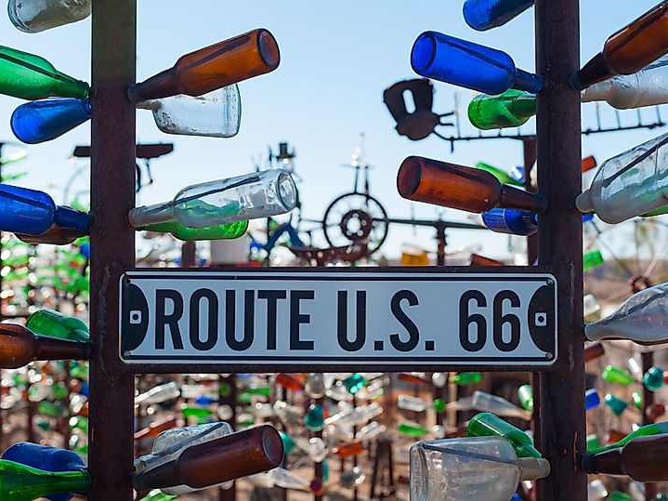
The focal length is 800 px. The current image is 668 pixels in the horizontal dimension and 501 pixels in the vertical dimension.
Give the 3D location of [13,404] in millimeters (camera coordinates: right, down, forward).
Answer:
(-4753, 2287, 11892)

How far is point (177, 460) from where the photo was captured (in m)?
1.34

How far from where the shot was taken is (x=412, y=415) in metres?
14.7

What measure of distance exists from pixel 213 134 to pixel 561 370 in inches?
32.6

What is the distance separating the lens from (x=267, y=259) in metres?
6.27

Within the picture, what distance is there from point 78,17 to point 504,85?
842mm

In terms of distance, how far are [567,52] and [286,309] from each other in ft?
2.42

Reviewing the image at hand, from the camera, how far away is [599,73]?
145cm

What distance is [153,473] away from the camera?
140 cm

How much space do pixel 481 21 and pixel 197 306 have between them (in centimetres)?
91

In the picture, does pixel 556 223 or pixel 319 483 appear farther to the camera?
pixel 319 483

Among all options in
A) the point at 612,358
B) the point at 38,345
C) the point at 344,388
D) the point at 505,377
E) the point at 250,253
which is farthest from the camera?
the point at 612,358

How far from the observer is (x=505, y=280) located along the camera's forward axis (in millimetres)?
1463

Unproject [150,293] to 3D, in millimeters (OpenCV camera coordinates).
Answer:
(-330, 77, 1446)

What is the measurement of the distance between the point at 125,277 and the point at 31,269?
985 cm

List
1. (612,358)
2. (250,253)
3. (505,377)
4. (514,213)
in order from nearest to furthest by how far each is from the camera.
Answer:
(514,213) < (250,253) < (505,377) < (612,358)

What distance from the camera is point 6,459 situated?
1.46 metres

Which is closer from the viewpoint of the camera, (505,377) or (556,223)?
(556,223)

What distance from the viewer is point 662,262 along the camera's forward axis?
1455cm

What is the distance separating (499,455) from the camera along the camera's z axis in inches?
55.0

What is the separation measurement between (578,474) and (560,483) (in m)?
0.04

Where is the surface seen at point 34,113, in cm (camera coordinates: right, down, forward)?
(-58, -27, 156)

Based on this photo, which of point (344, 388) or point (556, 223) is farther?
point (344, 388)
